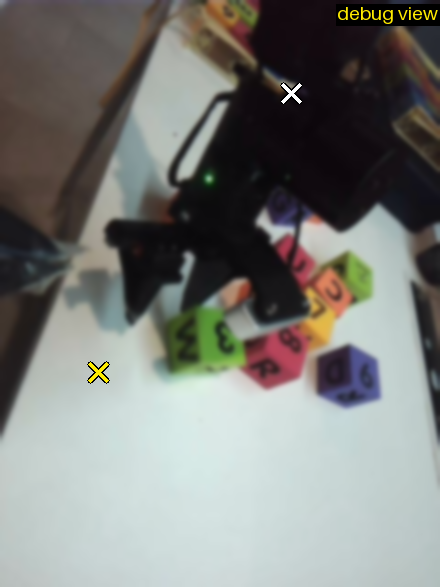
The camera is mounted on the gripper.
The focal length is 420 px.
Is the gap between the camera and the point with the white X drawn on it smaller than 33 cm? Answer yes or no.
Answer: Yes
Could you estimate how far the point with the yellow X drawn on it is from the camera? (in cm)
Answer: Approx. 33.8 cm
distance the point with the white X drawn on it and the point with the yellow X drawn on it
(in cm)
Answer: Approx. 24.7 cm
